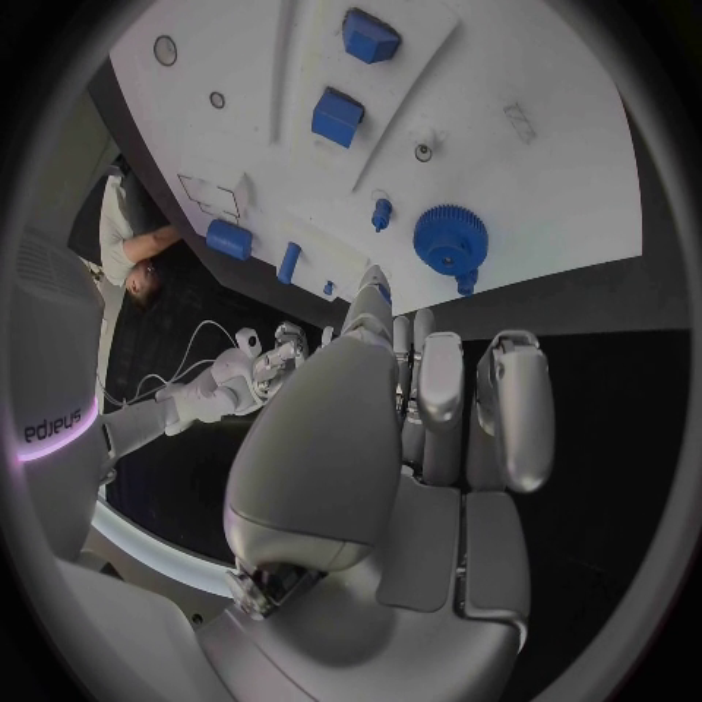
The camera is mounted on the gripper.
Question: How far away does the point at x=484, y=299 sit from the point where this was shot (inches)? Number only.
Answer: 8.2

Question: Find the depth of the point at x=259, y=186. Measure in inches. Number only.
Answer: 5.9

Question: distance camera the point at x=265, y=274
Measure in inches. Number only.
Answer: 14.8

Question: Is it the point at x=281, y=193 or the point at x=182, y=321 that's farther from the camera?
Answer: point at x=182, y=321

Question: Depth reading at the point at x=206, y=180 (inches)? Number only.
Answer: 4.8

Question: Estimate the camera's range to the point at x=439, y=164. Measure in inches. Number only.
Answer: 3.8

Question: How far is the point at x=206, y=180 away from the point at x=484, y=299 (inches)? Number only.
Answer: 12.3

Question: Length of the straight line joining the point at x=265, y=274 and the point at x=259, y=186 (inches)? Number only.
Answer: 9.7

